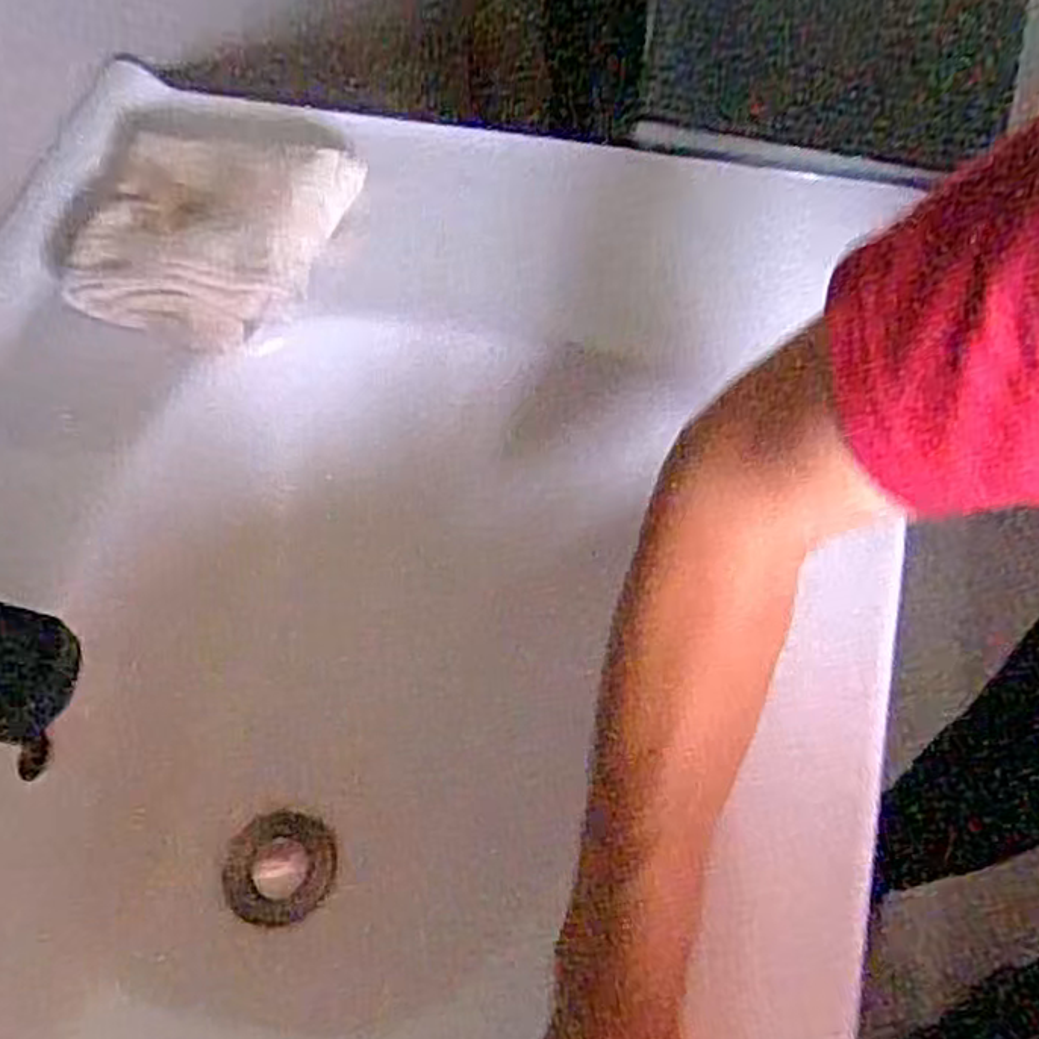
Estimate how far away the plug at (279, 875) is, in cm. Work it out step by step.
Opposite edges: (282, 807), (282, 927)
Real size ≈ 6.4 cm
Apparent size = 927 − 807 = 120 px
Focal length ≈ 1000 px
Distance from the camera = focal length × real size / apparent size = 1000 × 6.4 / 120 = 53.3 cm
